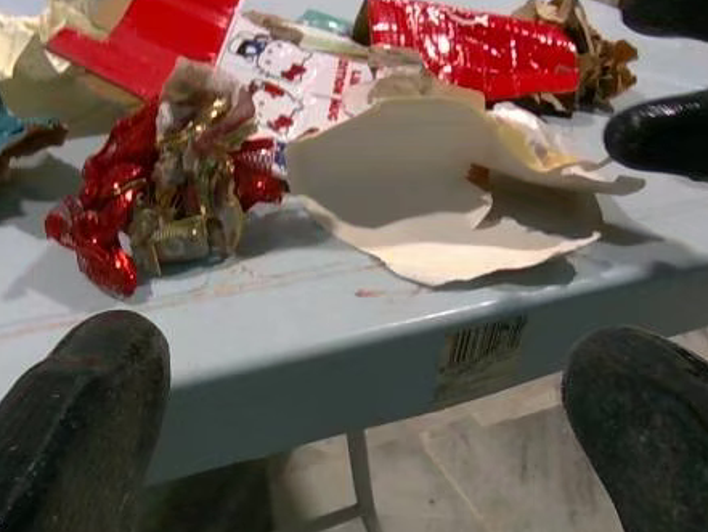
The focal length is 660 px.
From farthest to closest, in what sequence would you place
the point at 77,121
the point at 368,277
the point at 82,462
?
the point at 77,121 → the point at 368,277 → the point at 82,462

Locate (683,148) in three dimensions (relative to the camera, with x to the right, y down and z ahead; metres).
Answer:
(0.095, -0.034, 0.194)

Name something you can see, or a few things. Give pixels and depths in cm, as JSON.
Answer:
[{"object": "foil wad", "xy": [166, 177], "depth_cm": 19.6}]

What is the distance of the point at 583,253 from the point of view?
241 mm

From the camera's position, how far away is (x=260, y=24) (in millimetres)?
301

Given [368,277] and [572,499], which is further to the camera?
[572,499]

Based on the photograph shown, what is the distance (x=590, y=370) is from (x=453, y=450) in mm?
1019

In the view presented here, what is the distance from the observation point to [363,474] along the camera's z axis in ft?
2.642

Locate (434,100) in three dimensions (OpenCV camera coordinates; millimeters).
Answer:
(27, -55, 221)

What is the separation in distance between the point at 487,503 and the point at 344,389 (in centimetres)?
88.7

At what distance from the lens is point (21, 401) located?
2.60 inches

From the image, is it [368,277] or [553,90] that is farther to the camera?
[553,90]

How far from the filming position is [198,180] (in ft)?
0.666

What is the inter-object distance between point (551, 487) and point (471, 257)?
921 millimetres

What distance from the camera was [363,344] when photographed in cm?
19.2

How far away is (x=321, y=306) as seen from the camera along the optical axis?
200 millimetres

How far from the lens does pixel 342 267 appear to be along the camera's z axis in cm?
21.7

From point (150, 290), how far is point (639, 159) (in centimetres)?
15.3
